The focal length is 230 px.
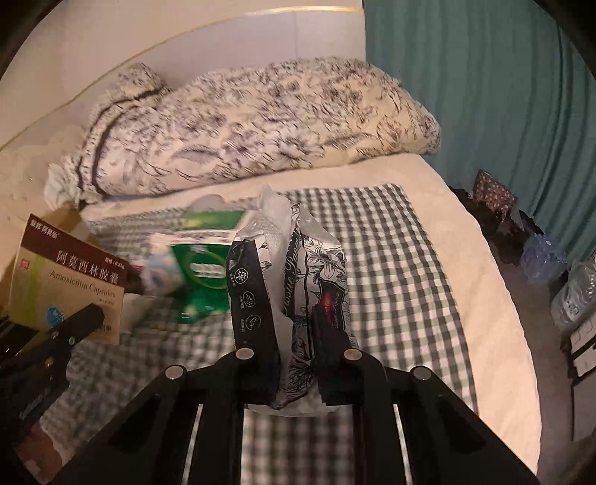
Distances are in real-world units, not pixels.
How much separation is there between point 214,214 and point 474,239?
0.408 m

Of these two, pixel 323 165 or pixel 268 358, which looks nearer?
pixel 268 358

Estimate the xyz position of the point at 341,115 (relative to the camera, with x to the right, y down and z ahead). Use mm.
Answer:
(105, -325, 479)

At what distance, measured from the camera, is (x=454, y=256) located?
0.287 m

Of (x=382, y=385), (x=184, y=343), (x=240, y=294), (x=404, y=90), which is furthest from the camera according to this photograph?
(x=404, y=90)

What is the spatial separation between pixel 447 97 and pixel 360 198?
1.178 m

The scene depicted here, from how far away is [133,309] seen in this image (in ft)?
0.825

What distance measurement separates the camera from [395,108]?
1.608 feet

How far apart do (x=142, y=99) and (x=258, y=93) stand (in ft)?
1.551

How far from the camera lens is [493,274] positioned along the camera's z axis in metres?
0.252

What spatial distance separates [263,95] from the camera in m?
0.559

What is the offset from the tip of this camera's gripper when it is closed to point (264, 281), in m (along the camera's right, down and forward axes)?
(-0.021, -0.018, 0.003)

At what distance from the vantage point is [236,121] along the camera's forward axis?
0.472m

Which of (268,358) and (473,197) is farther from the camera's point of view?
(473,197)

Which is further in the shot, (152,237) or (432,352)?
(152,237)

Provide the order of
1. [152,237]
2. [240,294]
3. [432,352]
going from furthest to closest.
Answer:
1. [152,237]
2. [432,352]
3. [240,294]

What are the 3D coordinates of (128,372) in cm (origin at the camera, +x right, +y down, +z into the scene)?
(-22.0, 15.9, 20.7)

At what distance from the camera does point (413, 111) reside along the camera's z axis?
1.647 feet

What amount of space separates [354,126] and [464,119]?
1124 mm

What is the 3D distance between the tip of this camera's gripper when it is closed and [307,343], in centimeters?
2.0

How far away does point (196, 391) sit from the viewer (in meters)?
0.060

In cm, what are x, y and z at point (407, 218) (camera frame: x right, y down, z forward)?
(17.7, -5.2, 33.9)

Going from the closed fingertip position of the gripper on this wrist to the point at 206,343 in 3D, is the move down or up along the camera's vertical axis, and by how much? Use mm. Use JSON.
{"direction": "down", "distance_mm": 73}

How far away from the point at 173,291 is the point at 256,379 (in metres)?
0.268

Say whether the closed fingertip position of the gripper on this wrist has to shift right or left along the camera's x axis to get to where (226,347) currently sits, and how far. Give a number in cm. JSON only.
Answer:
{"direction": "left", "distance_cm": 8.3}

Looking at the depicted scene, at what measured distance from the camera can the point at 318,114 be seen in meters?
0.475

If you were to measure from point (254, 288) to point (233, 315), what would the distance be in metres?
0.026
